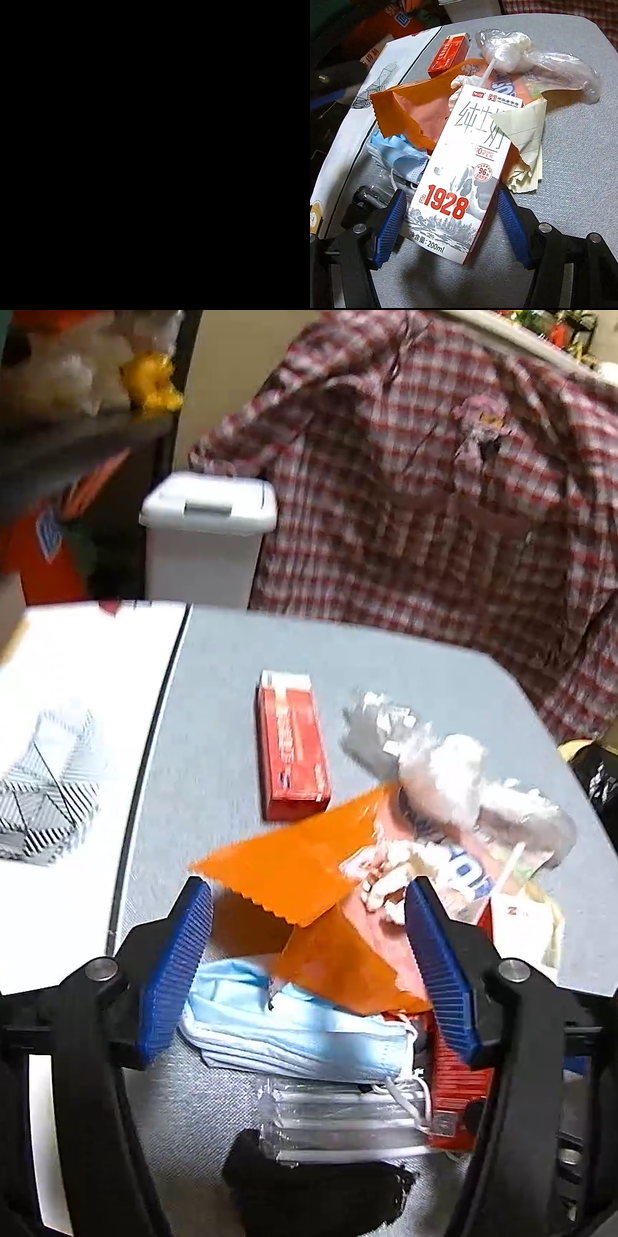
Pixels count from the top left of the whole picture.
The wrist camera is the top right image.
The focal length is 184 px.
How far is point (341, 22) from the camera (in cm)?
25.6
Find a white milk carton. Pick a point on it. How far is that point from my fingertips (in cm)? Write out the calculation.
Where the fingertips would meet: pixel (452, 198), depth ~ 12.9 cm
White milk carton: pixel (466, 161), depth ~ 11.5 cm
Forward = object depth - fingertip depth = 11.5 - 12.9 = -1.4 cm
Right of the fingertips ~ 0.9 cm
Down from the fingertips ~ -2.8 cm
Straight-line distance = sqrt(forward**2 + right**2 + down**2) = sqrt((-1.4)**2 + 0.9**2 + (-2.8)**2) = 3.3 cm
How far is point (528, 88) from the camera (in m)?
0.16
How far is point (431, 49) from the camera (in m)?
0.32
